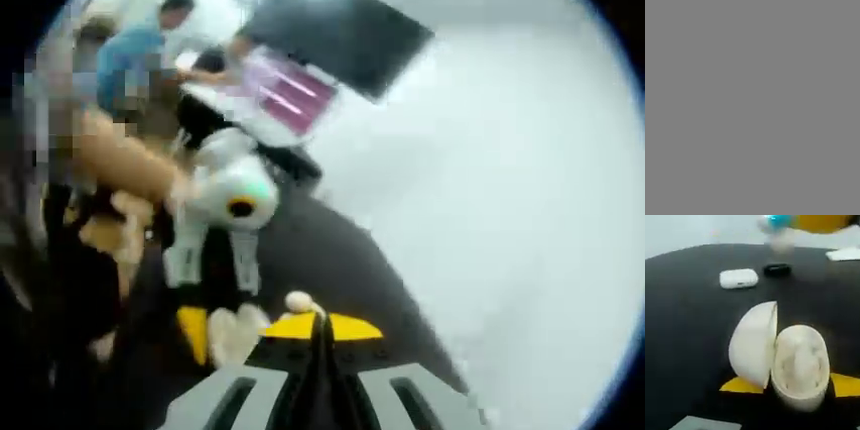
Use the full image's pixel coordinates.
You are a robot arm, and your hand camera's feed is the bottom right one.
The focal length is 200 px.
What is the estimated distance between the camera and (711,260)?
0.501m

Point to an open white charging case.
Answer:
(799, 370)

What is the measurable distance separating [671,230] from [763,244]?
1.180ft

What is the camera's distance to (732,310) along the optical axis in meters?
0.234

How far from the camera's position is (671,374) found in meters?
0.143

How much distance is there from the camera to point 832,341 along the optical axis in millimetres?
166

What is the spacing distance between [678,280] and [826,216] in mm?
314

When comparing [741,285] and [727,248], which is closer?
[741,285]

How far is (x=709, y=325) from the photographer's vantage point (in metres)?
0.206

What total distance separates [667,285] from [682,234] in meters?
0.480

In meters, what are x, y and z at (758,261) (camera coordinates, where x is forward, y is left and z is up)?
(0.458, -0.012, 0.142)

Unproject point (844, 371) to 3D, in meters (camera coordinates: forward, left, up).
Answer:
(0.132, -0.063, -0.038)

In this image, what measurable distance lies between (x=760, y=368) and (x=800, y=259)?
0.429 metres

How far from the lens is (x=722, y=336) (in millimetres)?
189

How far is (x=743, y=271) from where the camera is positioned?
1.023 feet

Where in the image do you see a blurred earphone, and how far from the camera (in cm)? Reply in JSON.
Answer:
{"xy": [774, 218], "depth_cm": 8.2}

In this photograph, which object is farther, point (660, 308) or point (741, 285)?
point (741, 285)

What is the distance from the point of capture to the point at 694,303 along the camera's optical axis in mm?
260

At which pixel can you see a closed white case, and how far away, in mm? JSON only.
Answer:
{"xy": [738, 278], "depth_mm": 297}
